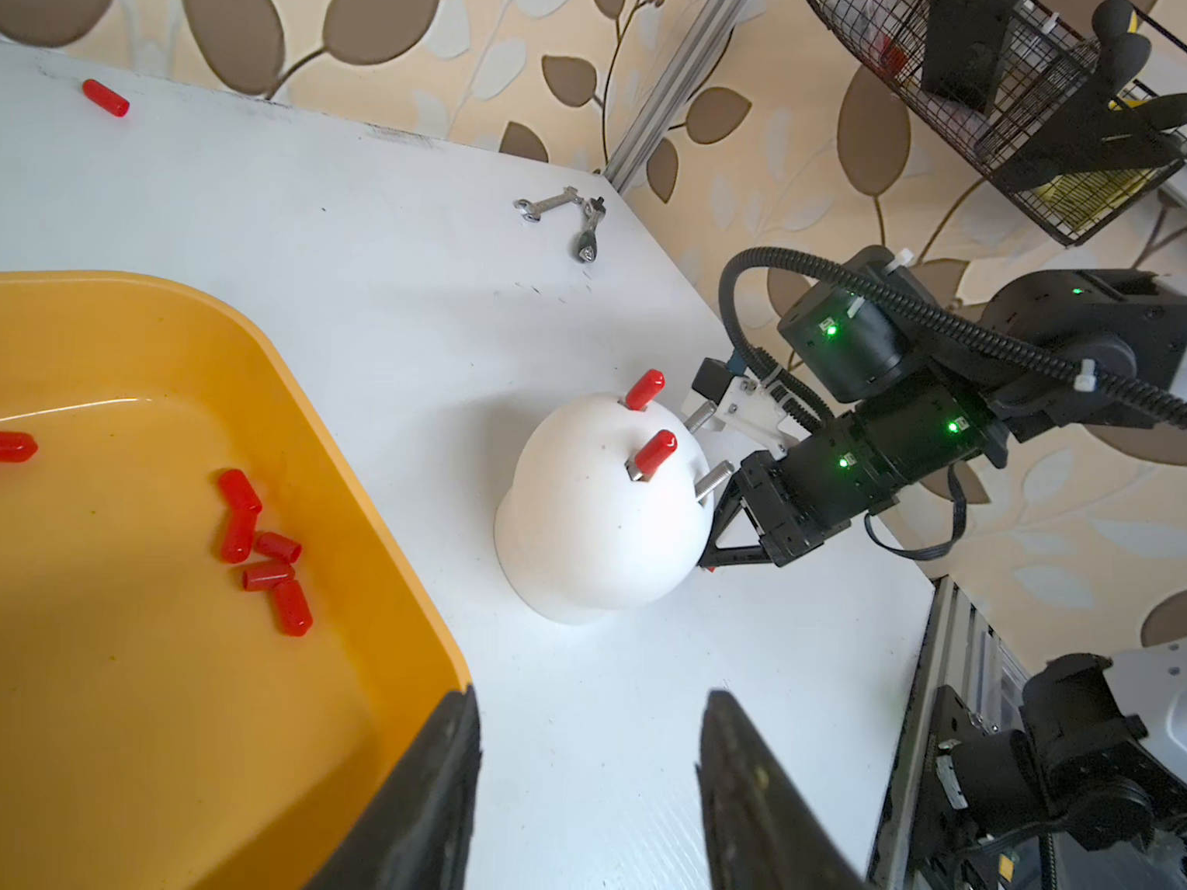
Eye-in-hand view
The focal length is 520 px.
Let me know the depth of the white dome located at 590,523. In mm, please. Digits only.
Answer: 252
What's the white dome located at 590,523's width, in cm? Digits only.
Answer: 13.1
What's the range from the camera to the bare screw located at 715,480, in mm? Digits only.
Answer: 264
